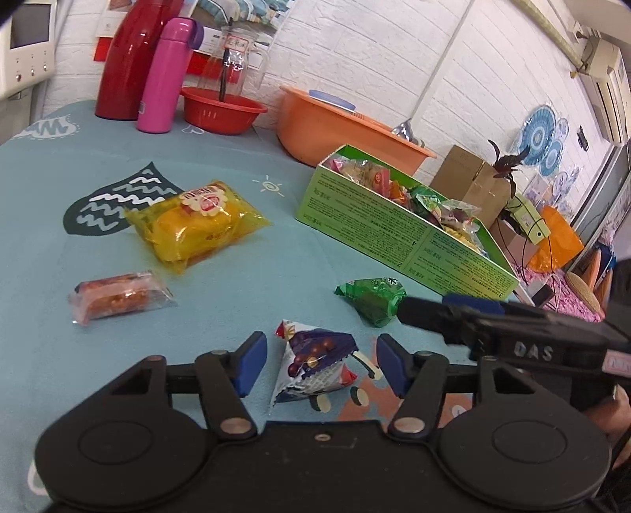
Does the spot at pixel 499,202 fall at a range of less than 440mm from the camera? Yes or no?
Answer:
no
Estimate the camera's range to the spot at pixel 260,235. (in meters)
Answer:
That's 0.274m.
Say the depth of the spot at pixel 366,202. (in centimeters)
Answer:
Looks like 29.5cm.
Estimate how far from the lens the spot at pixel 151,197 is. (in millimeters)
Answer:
The camera is 248mm from the spot at pixel 151,197.
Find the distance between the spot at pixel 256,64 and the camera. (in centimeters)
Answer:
Depth: 48.8cm.
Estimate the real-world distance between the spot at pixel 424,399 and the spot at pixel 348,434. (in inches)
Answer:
approx 1.0in
